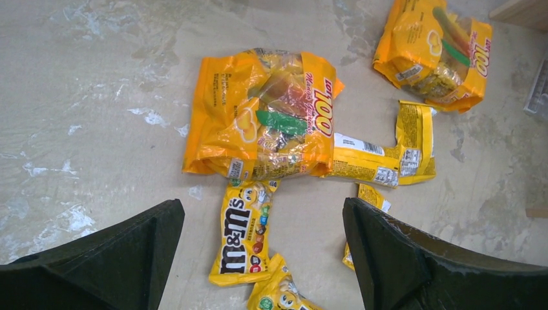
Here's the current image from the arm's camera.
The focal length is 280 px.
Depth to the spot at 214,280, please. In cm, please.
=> 28.1
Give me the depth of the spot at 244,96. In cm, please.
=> 27.3
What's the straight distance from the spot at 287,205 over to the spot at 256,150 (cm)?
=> 10.0
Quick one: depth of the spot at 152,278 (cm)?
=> 11.1
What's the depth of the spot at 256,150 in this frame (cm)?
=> 26.7
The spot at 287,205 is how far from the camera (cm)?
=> 33.7
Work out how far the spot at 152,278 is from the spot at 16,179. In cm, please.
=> 23.4
